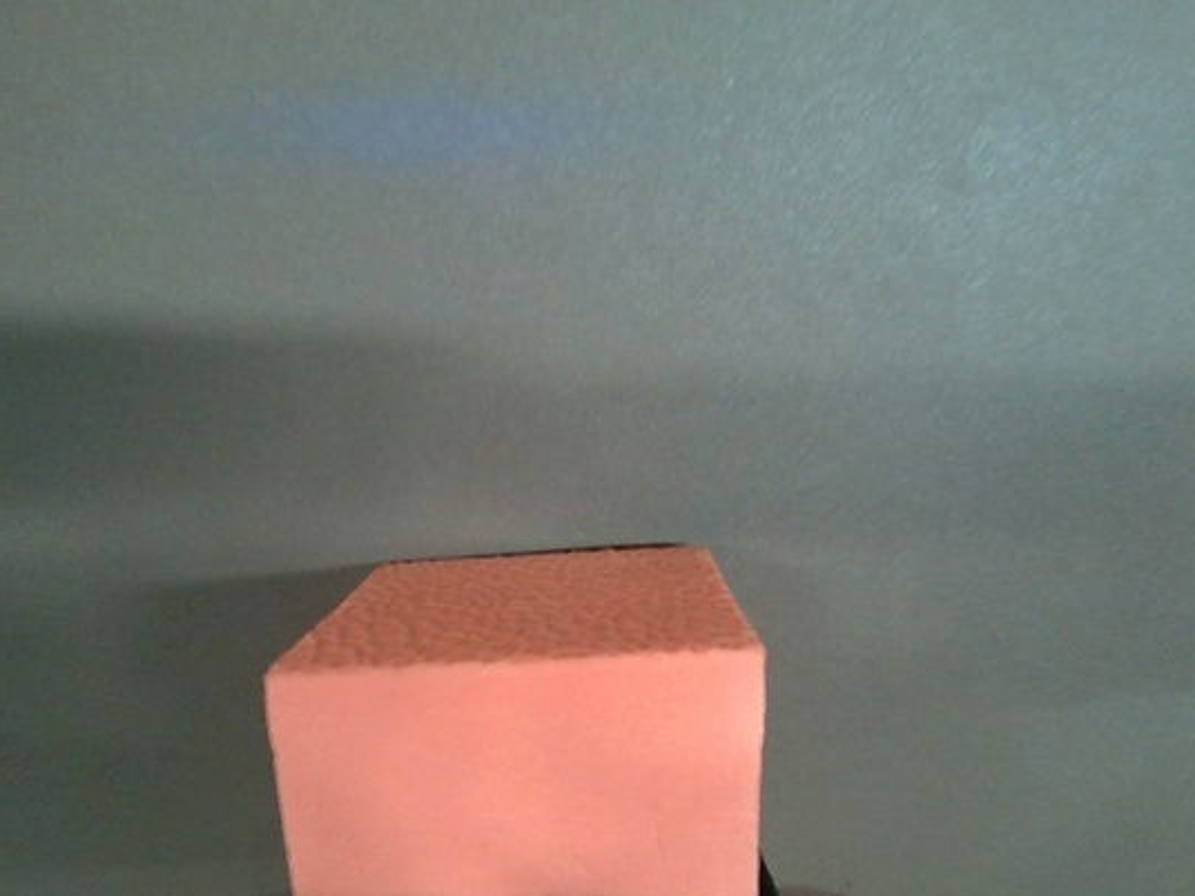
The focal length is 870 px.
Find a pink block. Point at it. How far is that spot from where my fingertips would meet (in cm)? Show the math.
Where the fingertips would meet: pixel (552, 834), depth ≈ 16.4 cm
Pink block: pixel (518, 741), depth ≈ 10.5 cm
Ahead = object depth − fingertip depth = 10.5 − 16.4 = -5.9 cm
Right of the fingertips ≈ 0.0 cm
Down from the fingertips ≈ -3.3 cm
Straight-line distance = √(ahead² + right² + down²) = √((-5.9)² + 0.0² + (-3.3)²) = 6.8 cm
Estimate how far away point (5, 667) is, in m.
0.160
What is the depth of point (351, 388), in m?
0.152
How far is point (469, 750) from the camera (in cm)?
10.5
